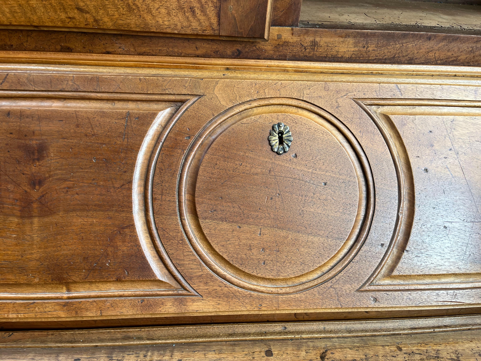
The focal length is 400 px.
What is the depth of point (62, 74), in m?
0.439
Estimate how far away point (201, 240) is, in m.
0.471
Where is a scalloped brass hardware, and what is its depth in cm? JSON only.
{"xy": [280, 138], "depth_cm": 46.7}
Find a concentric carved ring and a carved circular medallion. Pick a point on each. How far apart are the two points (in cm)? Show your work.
Concentric carved ring: at (207, 246), depth ≈ 47.2 cm
Carved circular medallion: at (275, 197), depth ≈ 46.9 cm
Offset across the image ≈ 9.9 cm
Depth offset = 47.2 − 46.9 = 0.3 cm
Total distance = √(offset across the image² + depth offset²) = √(9.9² + 0.3²) = 9.9 cm
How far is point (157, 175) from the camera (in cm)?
45.9
